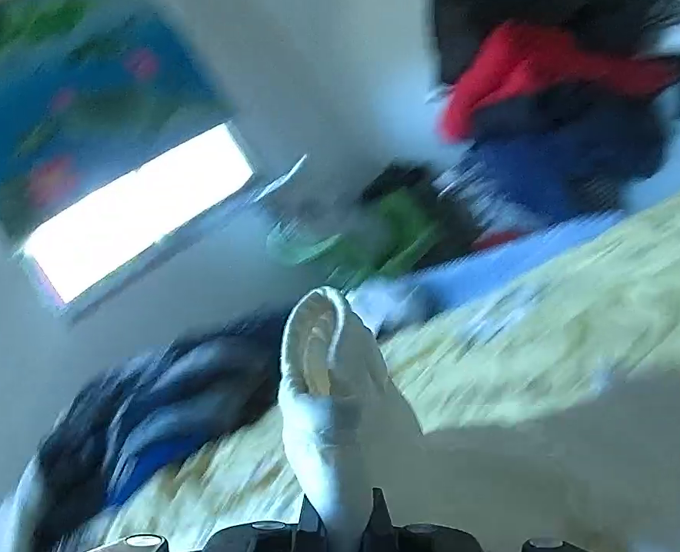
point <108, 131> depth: 2.34 m
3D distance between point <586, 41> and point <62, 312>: 2.04 m
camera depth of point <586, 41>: 1.38 m
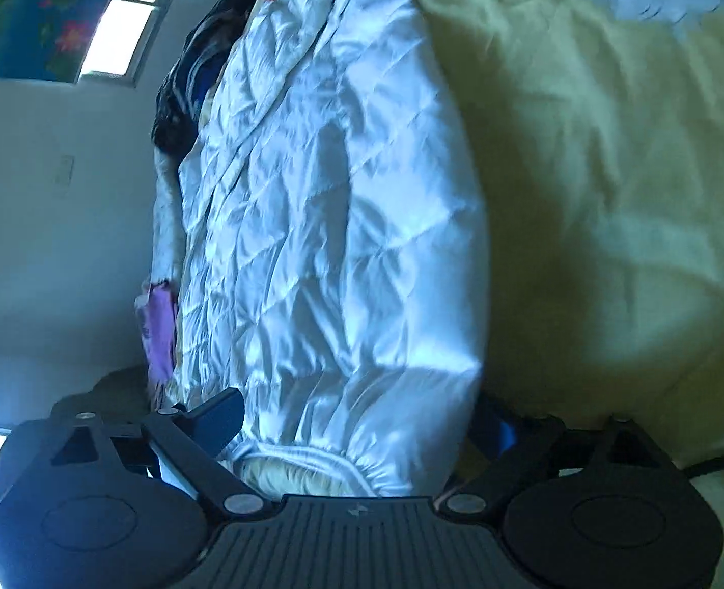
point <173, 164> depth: 1.10 m
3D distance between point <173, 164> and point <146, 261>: 1.22 m
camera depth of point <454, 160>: 0.14 m
